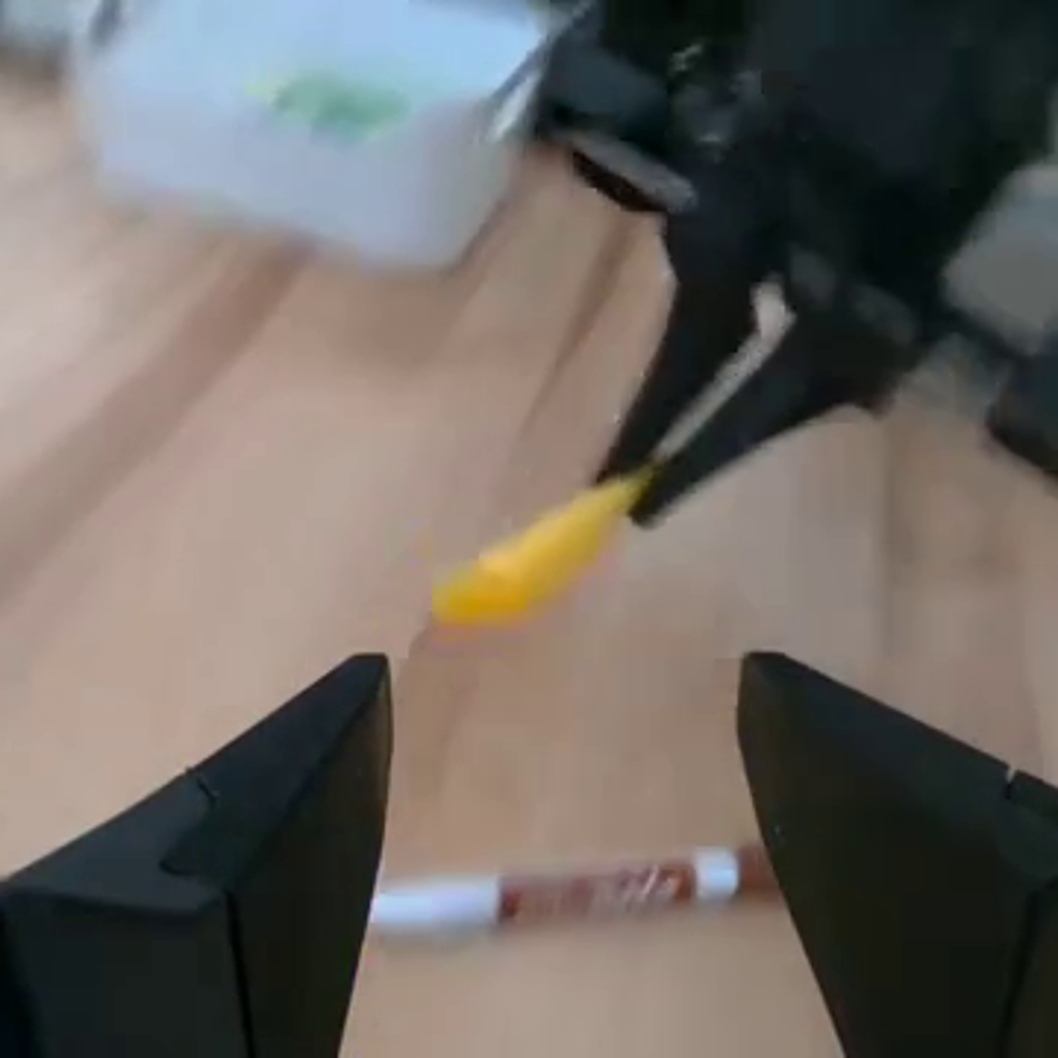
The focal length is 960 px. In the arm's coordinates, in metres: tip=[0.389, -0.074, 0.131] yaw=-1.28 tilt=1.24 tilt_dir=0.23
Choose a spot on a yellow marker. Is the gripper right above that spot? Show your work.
Yellow marker: pixel (527, 568)
Where the gripper would land: below the image
Offset right in the image: about 0.011 m
Offset up in the image: about 0.105 m
Image right, in the arm's axes = (cos(yaw), sin(yaw)) = (cos(-1.28), sin(-1.28)) = (0.287, -0.958)
Image up, in the arm's axes = (-sin(yaw), cos(yaw)) = (0.958, 0.287)
Move = offset right * image right + offset up * image up = 0.011 * (0.287, -0.958) + 0.105 * (0.958, 0.287) = (0.104, 0.020) m
New position = tip + move = (0.389, -0.074) + (0.104, 0.020) = (0.493, -0.054) m
Length of the move = sqrt(0.104^2 + 0.020^2) = 0.106 m
Lined up (within 0.02 m)? 0.106 >= 0.02, so no
